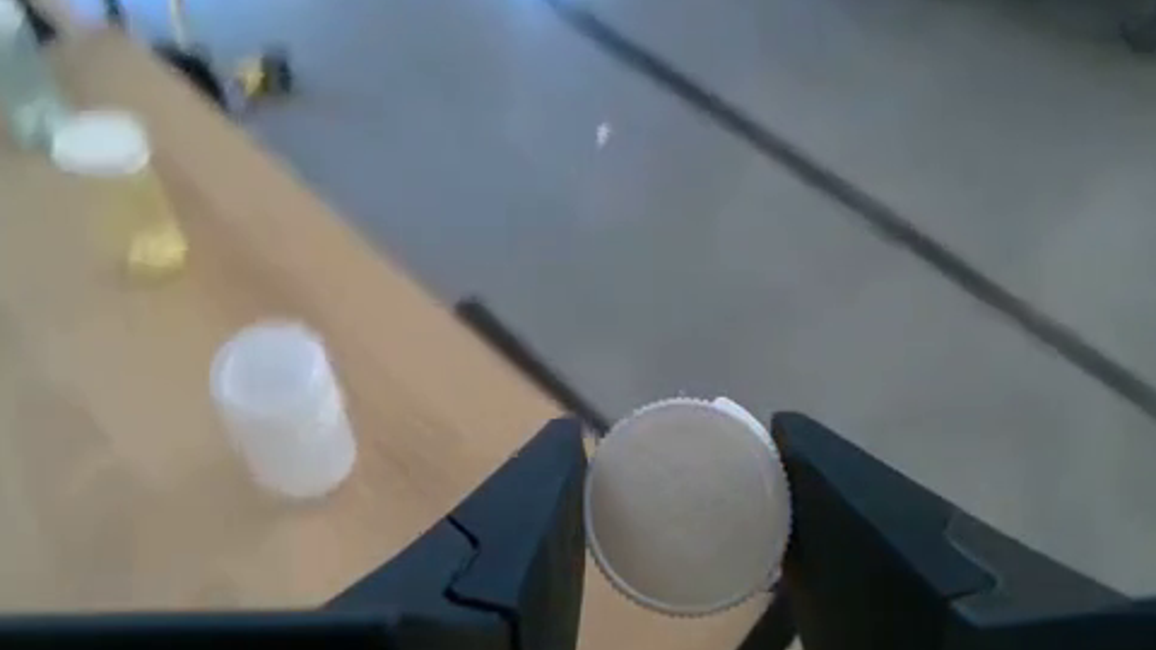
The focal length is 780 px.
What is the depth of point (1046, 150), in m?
2.074
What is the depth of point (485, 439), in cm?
28.0
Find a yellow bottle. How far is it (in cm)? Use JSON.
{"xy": [99, 145], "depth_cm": 25.1}
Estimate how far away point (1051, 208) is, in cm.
194.6
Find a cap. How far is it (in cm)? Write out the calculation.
Pixel: (687, 506)
Edge pixels: (688, 398), (688, 615)
Apparent size = 615 − 398 = 217 px
Real size ≈ 2.6 cm
Distance from the camera = focal length × real size ÷ apparent size = 780 × 2.6 ÷ 217 = 9.3 cm
